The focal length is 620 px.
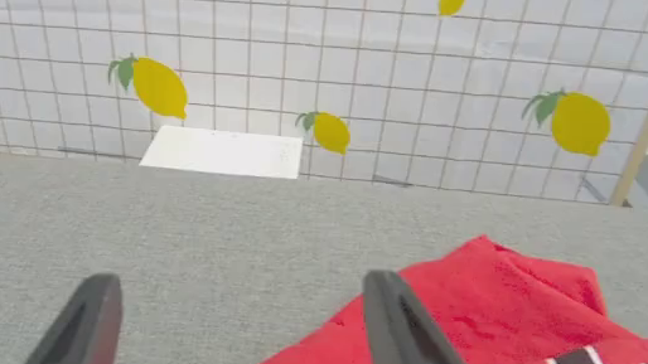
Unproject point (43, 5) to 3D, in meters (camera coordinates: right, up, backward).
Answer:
(-0.383, 0.246, -0.820)

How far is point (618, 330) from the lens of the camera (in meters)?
0.261

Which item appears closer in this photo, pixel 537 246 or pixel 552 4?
pixel 537 246

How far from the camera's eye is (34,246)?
315 mm

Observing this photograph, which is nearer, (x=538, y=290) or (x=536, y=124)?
(x=538, y=290)

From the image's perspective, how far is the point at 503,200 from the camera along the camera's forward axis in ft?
1.363

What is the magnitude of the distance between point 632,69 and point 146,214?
2.373 feet

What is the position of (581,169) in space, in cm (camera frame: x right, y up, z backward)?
(35.6, 1.5, -93.7)

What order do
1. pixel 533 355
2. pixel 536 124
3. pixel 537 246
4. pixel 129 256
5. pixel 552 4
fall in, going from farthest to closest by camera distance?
1. pixel 536 124
2. pixel 552 4
3. pixel 537 246
4. pixel 129 256
5. pixel 533 355

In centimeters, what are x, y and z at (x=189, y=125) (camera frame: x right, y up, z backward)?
(-20.0, 8.7, -91.1)

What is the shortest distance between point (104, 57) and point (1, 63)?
6.33 inches

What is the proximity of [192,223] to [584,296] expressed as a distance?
20.0 centimetres

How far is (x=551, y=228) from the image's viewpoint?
1.261ft

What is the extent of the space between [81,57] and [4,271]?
0.633 metres

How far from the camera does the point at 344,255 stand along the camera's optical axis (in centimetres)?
33.4

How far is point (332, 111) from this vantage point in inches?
35.37

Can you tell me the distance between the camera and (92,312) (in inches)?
3.53

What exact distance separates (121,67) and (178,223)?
58.9 centimetres

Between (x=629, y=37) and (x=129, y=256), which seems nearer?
(x=129, y=256)

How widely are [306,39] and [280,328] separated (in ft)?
2.043

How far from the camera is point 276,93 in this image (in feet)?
2.902

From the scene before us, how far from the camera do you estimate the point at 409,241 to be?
1.159ft

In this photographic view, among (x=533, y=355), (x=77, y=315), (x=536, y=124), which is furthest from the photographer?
(x=536, y=124)
